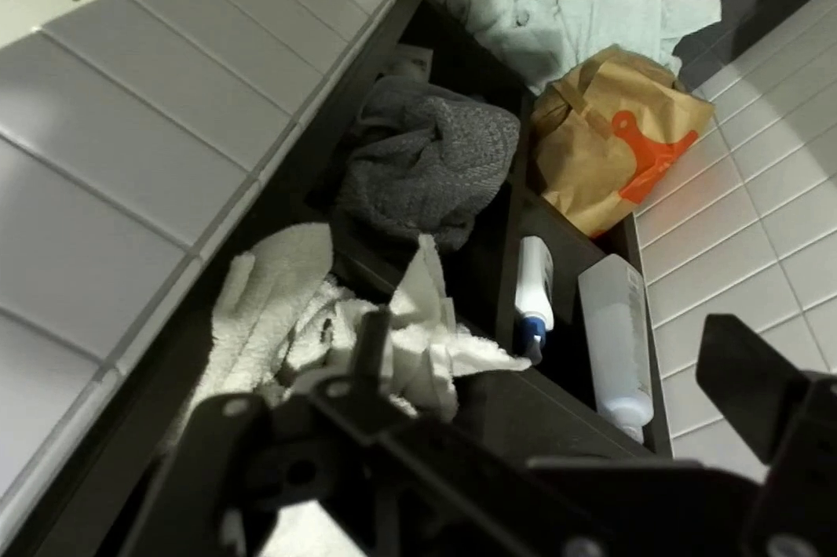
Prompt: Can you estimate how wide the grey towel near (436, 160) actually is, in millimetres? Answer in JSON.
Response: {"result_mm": 143}

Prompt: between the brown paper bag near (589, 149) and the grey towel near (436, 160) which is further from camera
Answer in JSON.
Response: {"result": "brown paper bag"}

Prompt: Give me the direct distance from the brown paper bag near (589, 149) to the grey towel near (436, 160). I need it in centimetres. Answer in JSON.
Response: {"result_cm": 24.1}

